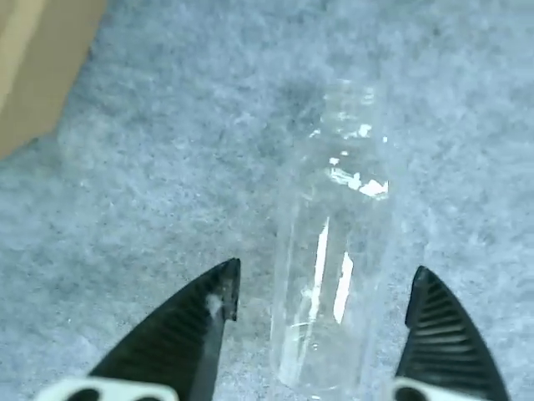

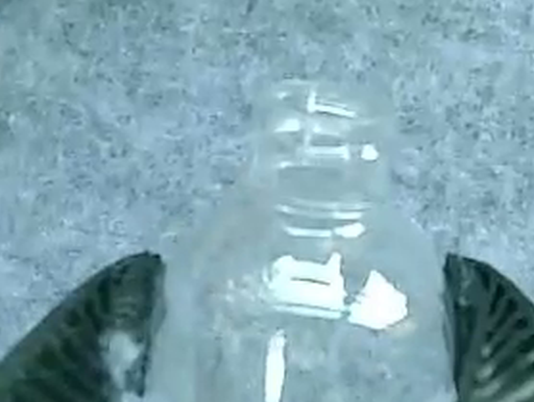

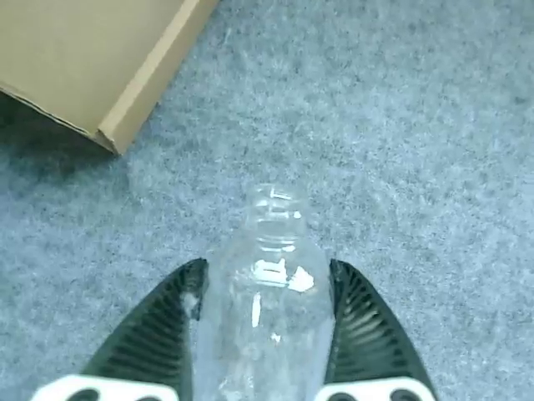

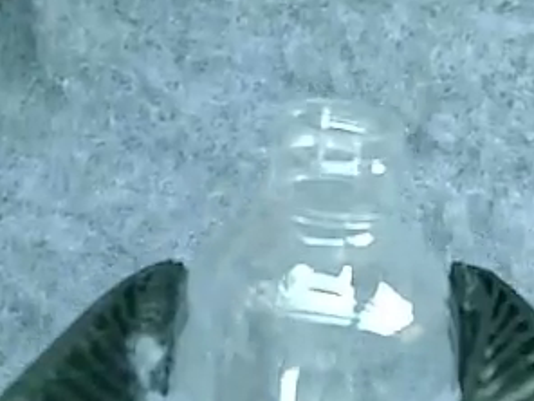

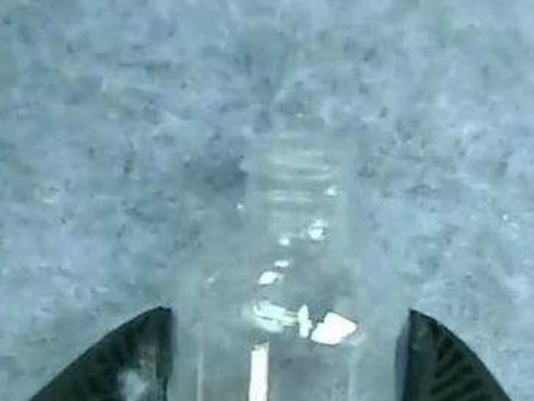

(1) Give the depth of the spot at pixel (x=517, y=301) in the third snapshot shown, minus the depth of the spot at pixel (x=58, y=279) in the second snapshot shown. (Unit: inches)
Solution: 1.5 inches
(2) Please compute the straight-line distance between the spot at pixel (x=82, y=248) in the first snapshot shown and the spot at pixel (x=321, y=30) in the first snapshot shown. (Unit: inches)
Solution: 5.1 inches
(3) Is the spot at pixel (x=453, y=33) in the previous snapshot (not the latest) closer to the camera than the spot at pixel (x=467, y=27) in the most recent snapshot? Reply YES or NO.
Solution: NO
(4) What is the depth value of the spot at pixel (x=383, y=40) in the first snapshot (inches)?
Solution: 4.9 inches
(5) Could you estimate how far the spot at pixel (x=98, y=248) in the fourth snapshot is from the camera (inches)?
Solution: 7.5 inches
